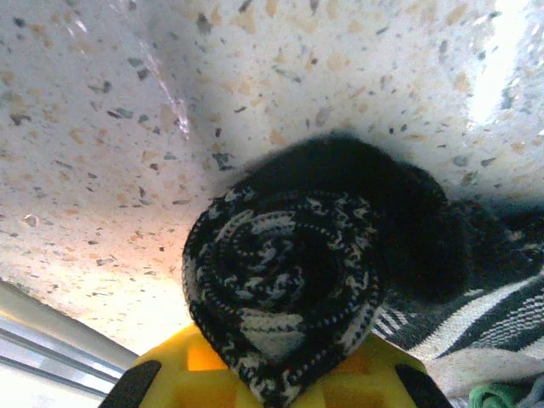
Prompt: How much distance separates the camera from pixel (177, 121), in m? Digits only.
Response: 0.064

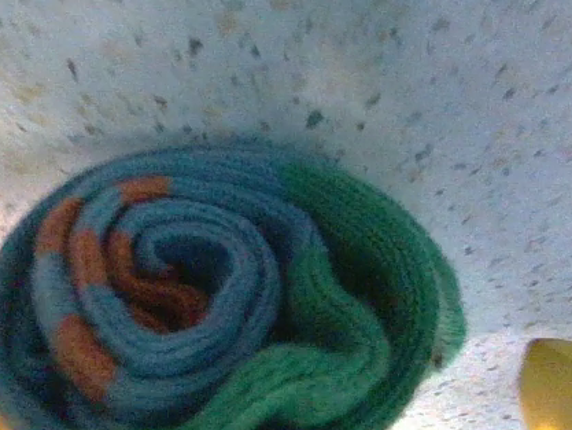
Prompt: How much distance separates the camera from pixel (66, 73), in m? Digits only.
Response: 0.087

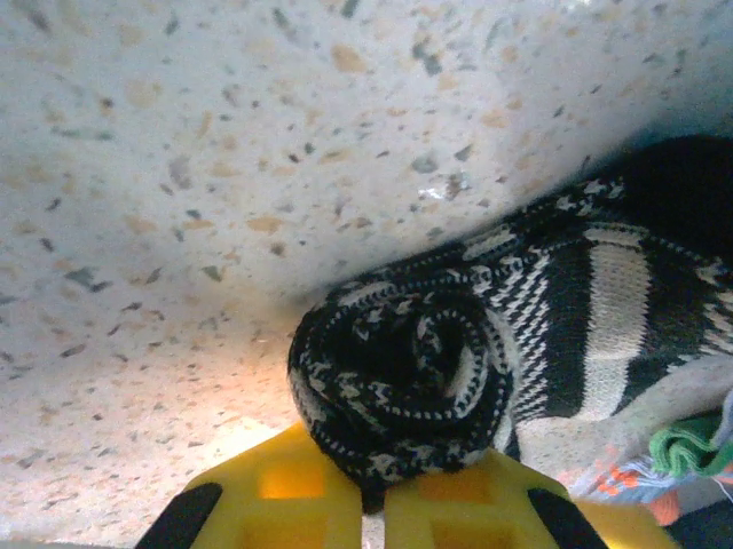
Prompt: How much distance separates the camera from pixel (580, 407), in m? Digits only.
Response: 0.119

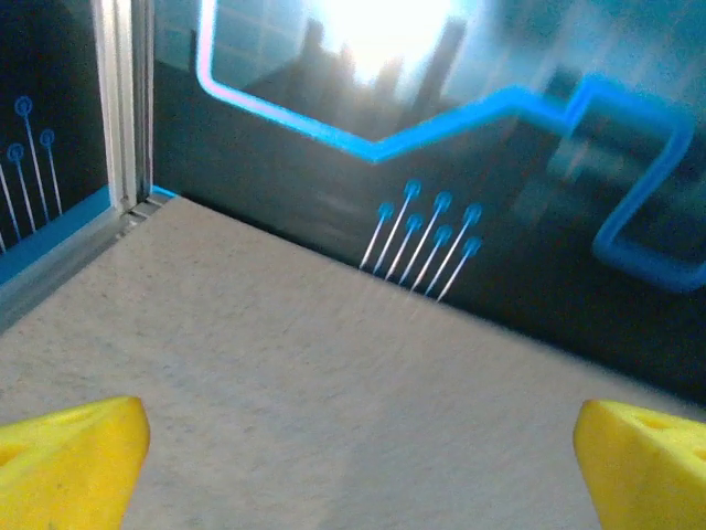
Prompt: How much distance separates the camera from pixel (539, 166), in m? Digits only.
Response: 0.442

